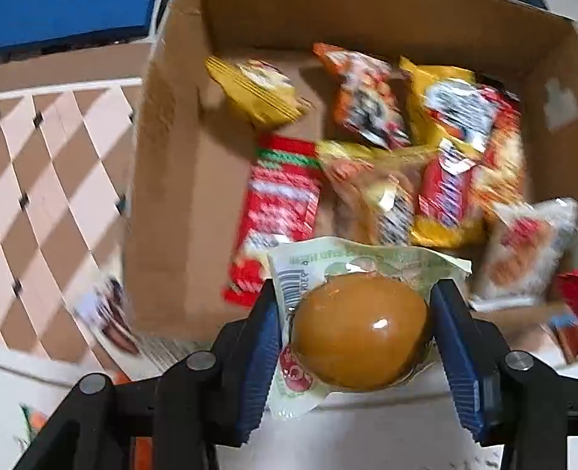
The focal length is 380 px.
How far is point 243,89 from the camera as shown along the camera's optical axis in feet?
0.84

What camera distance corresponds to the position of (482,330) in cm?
8.6

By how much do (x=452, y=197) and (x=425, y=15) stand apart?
0.501 feet

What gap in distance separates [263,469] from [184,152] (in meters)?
0.27

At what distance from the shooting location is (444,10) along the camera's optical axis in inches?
9.77

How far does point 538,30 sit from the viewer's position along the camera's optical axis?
0.24 meters

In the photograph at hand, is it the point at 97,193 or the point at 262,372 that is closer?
the point at 262,372

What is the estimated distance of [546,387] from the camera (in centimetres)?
6.2

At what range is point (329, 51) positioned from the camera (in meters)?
0.28

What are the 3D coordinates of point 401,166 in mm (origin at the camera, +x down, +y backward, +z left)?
(-50, -269, -83)

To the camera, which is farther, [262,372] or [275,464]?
[275,464]

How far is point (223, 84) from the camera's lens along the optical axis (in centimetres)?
26.0

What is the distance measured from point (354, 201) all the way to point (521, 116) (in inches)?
8.29

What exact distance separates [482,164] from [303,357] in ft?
0.77

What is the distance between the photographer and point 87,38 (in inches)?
24.53

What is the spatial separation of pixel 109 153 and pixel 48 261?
4.56 inches

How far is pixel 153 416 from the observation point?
0.07m

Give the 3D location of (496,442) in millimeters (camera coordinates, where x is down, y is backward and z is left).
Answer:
(47, -64, -41)

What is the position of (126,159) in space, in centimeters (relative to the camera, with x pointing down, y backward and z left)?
(-6.3, -31.6, 14.9)

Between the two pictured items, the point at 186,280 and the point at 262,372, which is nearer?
the point at 262,372

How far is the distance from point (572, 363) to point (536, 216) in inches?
7.19
